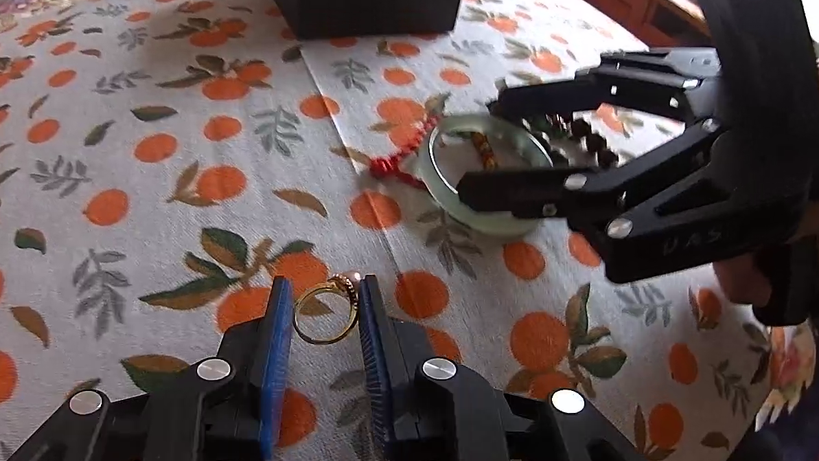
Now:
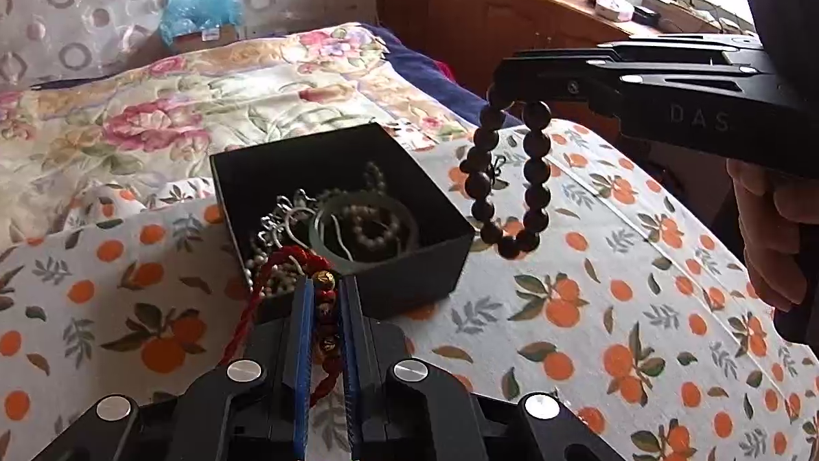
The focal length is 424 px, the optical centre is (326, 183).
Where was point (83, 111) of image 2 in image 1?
[111, 0]
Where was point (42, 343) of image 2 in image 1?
[97, 43]
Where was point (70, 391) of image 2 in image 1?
[119, 63]
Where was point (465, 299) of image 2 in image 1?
[463, 40]
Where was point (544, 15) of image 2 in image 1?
out of view
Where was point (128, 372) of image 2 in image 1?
[176, 49]
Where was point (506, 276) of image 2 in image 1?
[498, 37]
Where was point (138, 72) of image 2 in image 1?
out of view
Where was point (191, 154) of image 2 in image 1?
hidden
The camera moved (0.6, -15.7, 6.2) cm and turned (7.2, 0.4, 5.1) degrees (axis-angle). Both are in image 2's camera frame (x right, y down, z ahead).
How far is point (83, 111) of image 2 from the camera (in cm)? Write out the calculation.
In image 1: (111, 0)
Lens distortion: too large to triangulate
Depth by eye ≈ 105.1 cm
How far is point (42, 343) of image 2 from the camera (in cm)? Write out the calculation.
In image 1: (97, 43)
Lens distortion: too large to triangulate
Depth by eye ≈ 21.4 cm
